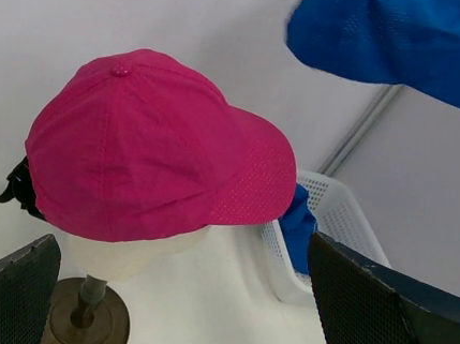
**Is the hand placed to the left of the pink cap at 142,152?
Options: No | Yes**
No

**Which way across the photo must the pink cap at 142,152 be dragged so that it reaches the blue hat? Answer right or left.
Options: right | left**
right

**Within the camera frame, is the blue hat situated up or down from the pink cap at 142,152?
Options: up | down**
up

